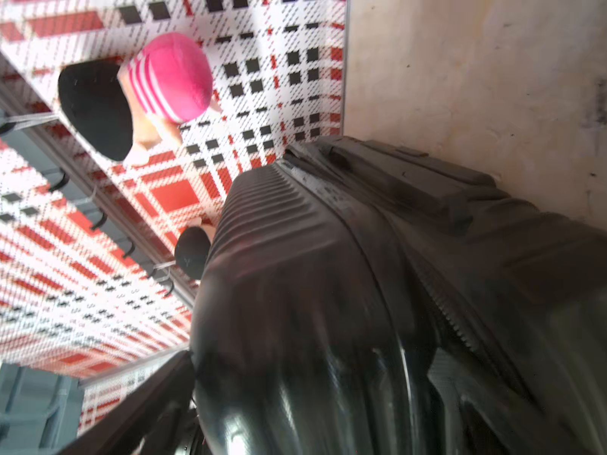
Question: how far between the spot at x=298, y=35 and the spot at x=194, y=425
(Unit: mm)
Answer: 459 mm.

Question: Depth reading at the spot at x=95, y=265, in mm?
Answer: 568 mm.

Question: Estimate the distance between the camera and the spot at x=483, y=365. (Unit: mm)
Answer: 78 mm.

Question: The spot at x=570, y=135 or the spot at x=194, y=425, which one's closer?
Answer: The spot at x=194, y=425.

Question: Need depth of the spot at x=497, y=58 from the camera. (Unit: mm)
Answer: 156 mm.

